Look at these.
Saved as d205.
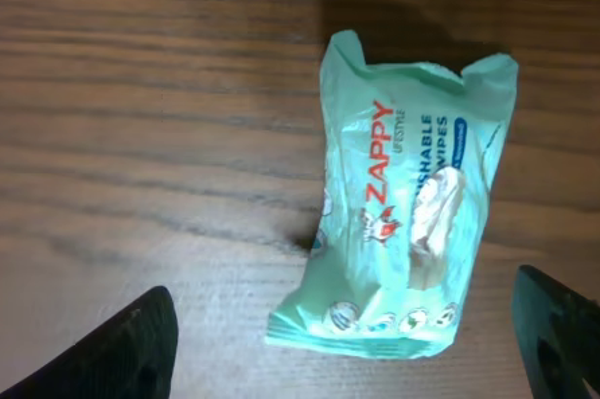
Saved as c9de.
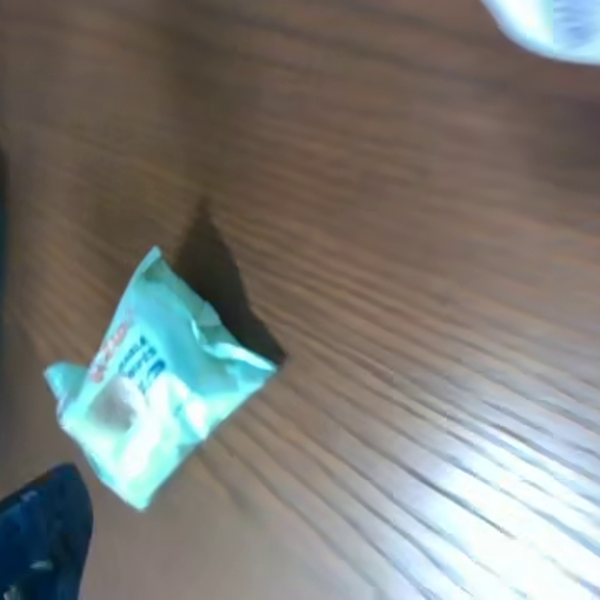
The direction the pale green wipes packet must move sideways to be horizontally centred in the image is right.
